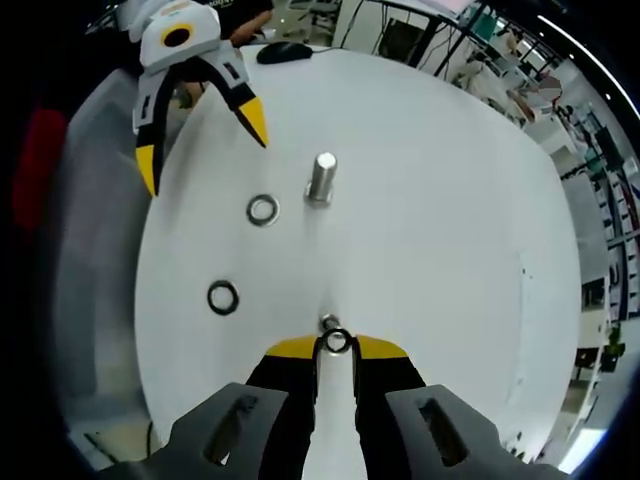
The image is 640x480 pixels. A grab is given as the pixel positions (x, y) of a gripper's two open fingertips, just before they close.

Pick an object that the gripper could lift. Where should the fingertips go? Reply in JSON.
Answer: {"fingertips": [[300, 177], [343, 181]]}

